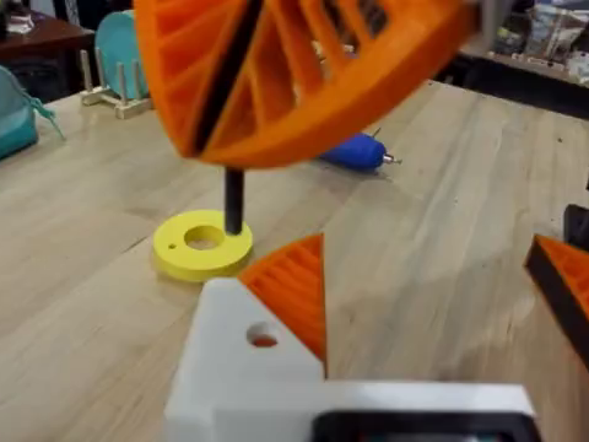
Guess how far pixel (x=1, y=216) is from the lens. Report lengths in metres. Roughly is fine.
Maybe 0.45 metres.
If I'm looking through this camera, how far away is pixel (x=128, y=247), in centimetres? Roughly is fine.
Around 42 centimetres.
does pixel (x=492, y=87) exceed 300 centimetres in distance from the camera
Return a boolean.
False
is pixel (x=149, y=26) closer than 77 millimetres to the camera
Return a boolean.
False
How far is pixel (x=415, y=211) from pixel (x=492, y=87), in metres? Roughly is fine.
My estimate is 1.41 metres.
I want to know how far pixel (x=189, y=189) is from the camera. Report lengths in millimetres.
Pixel (x=189, y=189) sits about 513 millimetres away.
